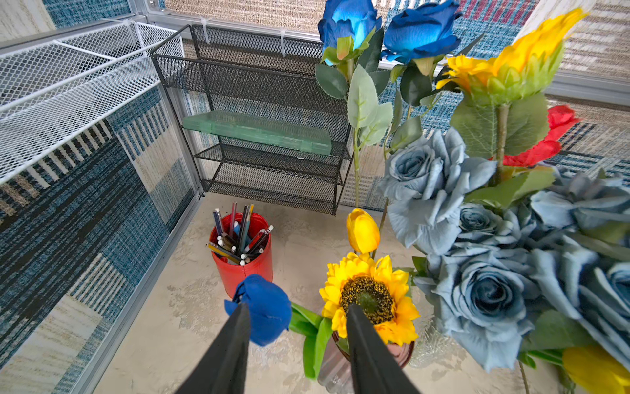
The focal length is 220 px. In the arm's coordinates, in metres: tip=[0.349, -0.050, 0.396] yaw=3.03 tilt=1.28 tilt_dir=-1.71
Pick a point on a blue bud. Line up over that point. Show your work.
Blue bud: pixel (264, 308)
Spot straight below the gripper: below the image
Error right in the image: about -0.021 m
Error up in the image: about 0.015 m
Image right, in the arm's axes = (cos(yaw), sin(yaw)) = (cos(3.03), sin(3.03)) = (-0.994, 0.111)
Image up, in the arm's axes = (-sin(yaw), cos(yaw)) = (-0.111, -0.994)
Move = error right * image right + error up * image up = -0.021 * (-0.994, 0.111) + 0.015 * (-0.111, -0.994) = (0.019, -0.017) m
Target = tip + move = (0.349, -0.050) + (0.019, -0.017) = (0.368, -0.067) m
Length of the move = sqrt(0.019^2 + (-0.017)^2) = 0.025 m
Lined up before the move (within 0.02 m)? 0.025 >= 0.02, so no
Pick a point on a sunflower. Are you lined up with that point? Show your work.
Sunflower: pixel (369, 297)
Spot straight below the gripper: below the image
Error right in the image: about 0.075 m
Error up in the image: about 0.056 m
Image right, in the arm's axes = (cos(yaw), sin(yaw)) = (cos(3.03), sin(3.03)) = (-0.994, 0.111)
Image up, in the arm's axes = (-sin(yaw), cos(yaw)) = (-0.111, -0.994)
Move = error right * image right + error up * image up = 0.075 * (-0.994, 0.111) + 0.056 * (-0.111, -0.994) = (-0.081, -0.047) m
Target = tip + move = (0.349, -0.050) + (-0.081, -0.047) = (0.268, -0.097) m
Length of the move = sqrt((-0.081)^2 + (-0.047)^2) = 0.094 m
Lined up (within 0.02 m)? 0.094 >= 0.02, so no
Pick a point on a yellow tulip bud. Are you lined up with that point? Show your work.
Yellow tulip bud: pixel (363, 230)
Spot straight below the gripper: below the image
Error right in the image: about 0.067 m
Error up in the image: about 0.103 m
Image right, in the arm's axes = (cos(yaw), sin(yaw)) = (cos(3.03), sin(3.03)) = (-0.994, 0.111)
Image up, in the arm's axes = (-sin(yaw), cos(yaw)) = (-0.111, -0.994)
Move = error right * image right + error up * image up = 0.067 * (-0.994, 0.111) + 0.103 * (-0.111, -0.994) = (-0.078, -0.095) m
Target = tip + move = (0.349, -0.050) + (-0.078, -0.095) = (0.271, -0.145) m
Length of the move = sqrt((-0.078)^2 + (-0.095)^2) = 0.123 m
Lined up (within 0.02 m)? 0.123 >= 0.02, so no
